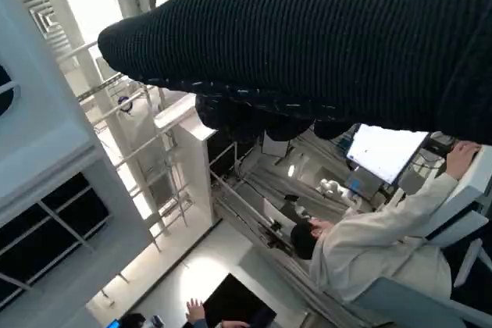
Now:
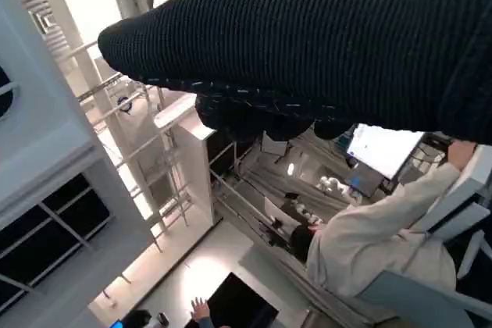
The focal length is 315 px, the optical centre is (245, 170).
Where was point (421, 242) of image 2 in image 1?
[417, 248]
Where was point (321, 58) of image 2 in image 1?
on the gripper
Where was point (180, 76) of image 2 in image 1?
on the gripper
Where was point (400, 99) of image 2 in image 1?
on the gripper
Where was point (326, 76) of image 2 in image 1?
on the gripper
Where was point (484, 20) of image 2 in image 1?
on the gripper
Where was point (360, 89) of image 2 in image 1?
on the gripper
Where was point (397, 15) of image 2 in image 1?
on the gripper
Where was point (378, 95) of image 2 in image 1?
on the gripper
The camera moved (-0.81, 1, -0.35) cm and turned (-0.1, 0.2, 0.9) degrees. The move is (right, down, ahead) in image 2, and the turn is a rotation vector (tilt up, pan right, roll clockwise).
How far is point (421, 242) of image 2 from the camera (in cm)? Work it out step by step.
Match in image 1: (417, 248)
Lens distortion: small
With the camera's turn undone = (417, 248) rotated by (0.1, -0.2, -0.9) degrees = (417, 245)
Shift in x = 417 - 421 = -4 px, too small to triangulate
Depth ~ 114.3 cm
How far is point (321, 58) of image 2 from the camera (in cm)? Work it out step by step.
Match in image 1: it moves with the camera, so can't triangulate
Depth ~ 6.1 cm
